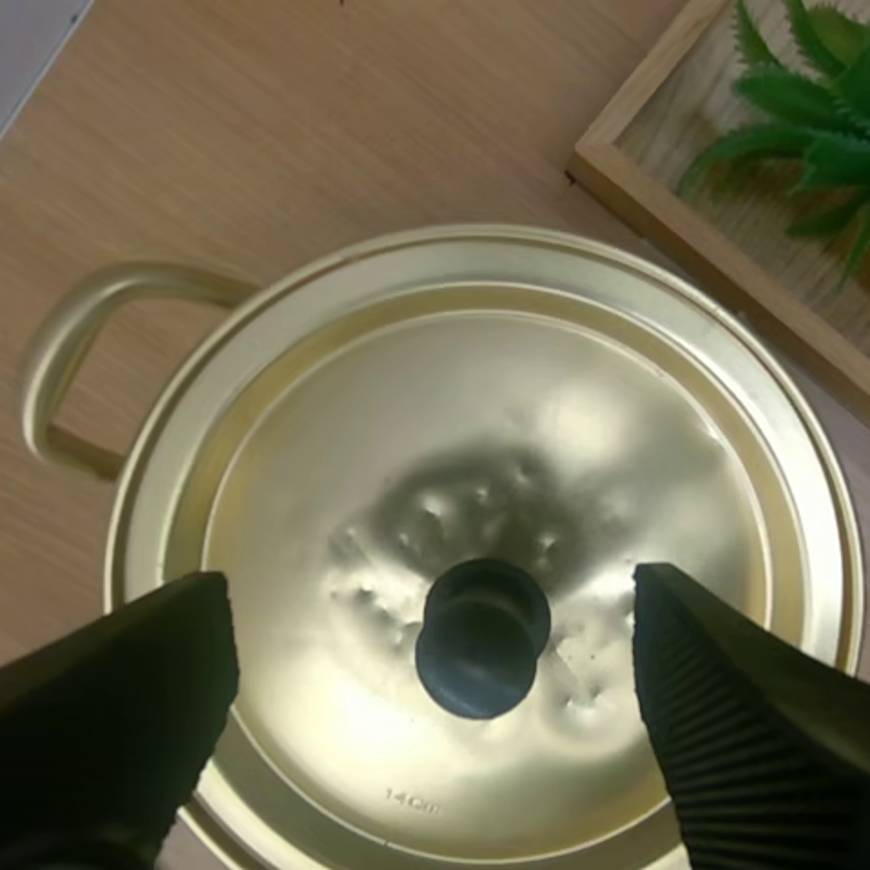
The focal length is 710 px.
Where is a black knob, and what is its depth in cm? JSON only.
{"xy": [484, 635], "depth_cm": 13.2}
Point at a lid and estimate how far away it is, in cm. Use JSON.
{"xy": [439, 399], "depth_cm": 16.0}
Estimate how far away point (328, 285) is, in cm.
15.1
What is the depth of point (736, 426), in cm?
15.9
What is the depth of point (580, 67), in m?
0.218
